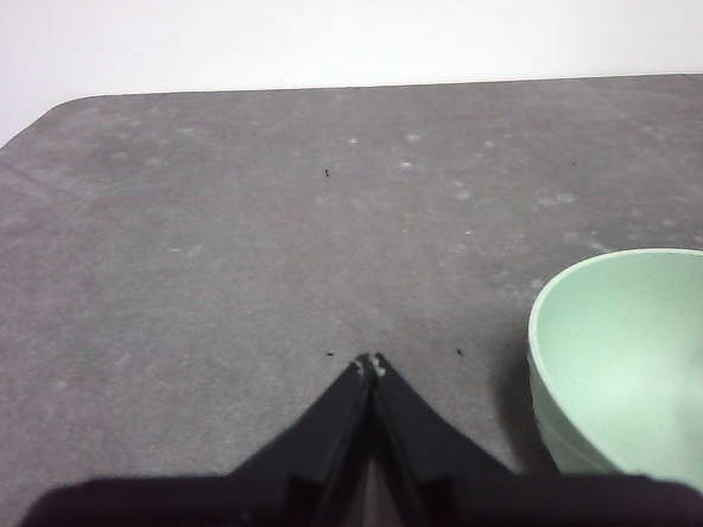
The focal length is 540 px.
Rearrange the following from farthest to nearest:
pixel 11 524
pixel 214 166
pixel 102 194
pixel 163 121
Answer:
1. pixel 163 121
2. pixel 214 166
3. pixel 102 194
4. pixel 11 524

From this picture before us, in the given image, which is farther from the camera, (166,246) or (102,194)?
(102,194)

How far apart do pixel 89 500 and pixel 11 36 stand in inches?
33.24

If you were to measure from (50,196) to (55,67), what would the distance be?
337 millimetres

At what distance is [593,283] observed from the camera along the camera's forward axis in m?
0.247

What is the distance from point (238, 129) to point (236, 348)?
1.252 ft

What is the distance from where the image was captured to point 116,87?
0.760 metres

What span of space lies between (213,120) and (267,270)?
35.1 centimetres

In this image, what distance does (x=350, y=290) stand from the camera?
364mm

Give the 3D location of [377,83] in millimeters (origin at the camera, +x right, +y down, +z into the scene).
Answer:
(37, -257, 769)

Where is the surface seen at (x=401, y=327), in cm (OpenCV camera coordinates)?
(3.1, 3.9, 33.0)

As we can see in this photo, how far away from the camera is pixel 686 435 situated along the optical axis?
0.242 m

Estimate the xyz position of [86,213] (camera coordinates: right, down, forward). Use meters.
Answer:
(-0.227, -0.043, 0.472)

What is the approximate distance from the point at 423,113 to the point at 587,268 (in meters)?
0.460

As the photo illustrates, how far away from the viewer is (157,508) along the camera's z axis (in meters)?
0.054

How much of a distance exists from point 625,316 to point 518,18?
598 millimetres

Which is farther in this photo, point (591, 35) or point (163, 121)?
point (591, 35)

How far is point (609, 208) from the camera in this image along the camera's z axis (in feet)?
1.460

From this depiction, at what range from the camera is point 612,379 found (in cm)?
25.9

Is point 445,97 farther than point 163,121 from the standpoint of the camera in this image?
Yes

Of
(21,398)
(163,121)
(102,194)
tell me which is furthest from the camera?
(163,121)

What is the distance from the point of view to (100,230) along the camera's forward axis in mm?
444

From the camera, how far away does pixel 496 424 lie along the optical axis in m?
0.266
